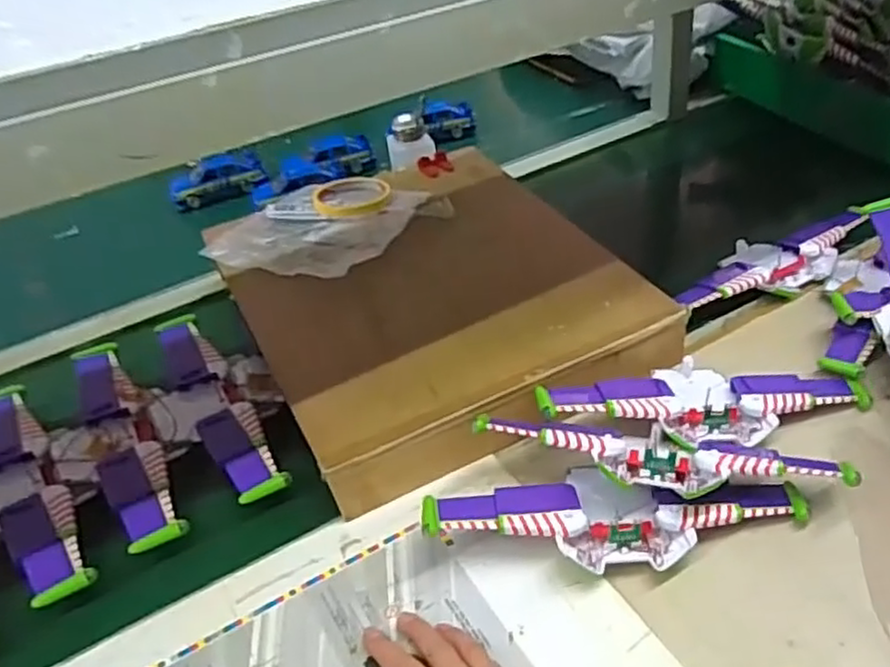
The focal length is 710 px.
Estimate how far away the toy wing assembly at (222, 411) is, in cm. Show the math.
Edges: (158, 329), (268, 497)
Actual size ≈ 19.5 cm
Apparent size = √((268 - 158)² + (497 - 329)²) = 201 px
Distance from the camera = focal length × actual size / apparent size = 710 × 19.5 / 201 = 68.9 cm
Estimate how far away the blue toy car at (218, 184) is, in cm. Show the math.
Edges: (169, 193), (263, 166)
Actual size ≈ 13.6 cm
Apparent size = √((263 - 169)² + (193 - 166)²) = 98 px
Distance from the camera = focal length × actual size / apparent size = 710 × 13.6 / 98 = 98.5 cm
